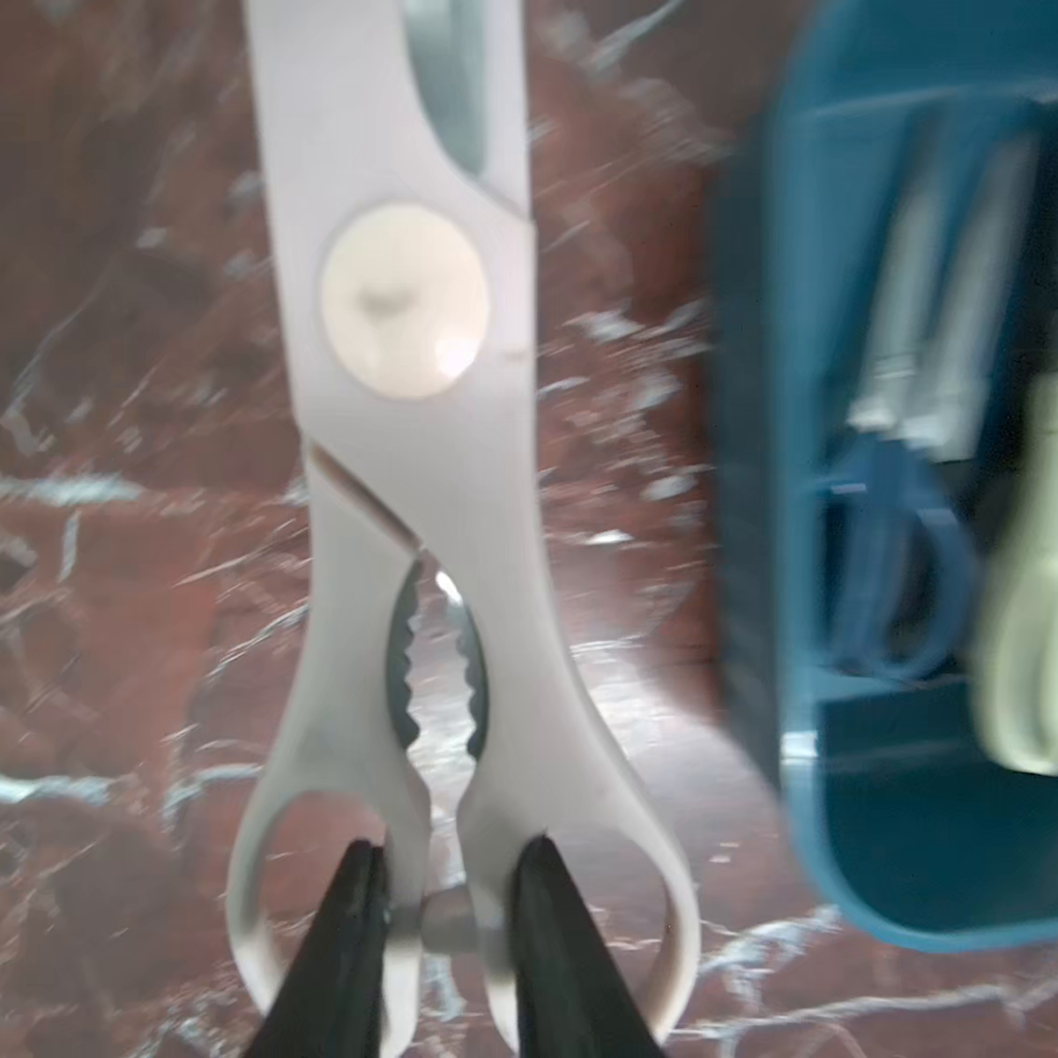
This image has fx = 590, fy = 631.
Determine the physical width of the blue handle at <892, 497>. [centimetres] Tell me briefly.
Around 4.3 centimetres across.

How far does the camera sit from the blue handle at <892, 497> in centimetres? Answer in a sentence.
That's 18.2 centimetres.

Can you tell how far the blue-handled scissors at <916, 413> is from the camera in centimetres? Tell me briefly.
About 18.4 centimetres.

how far away is the blue-handled scissors at <916, 413> from the blue handle at <892, 497>
[centimetres] Tell me briefly.
About 2.6 centimetres.

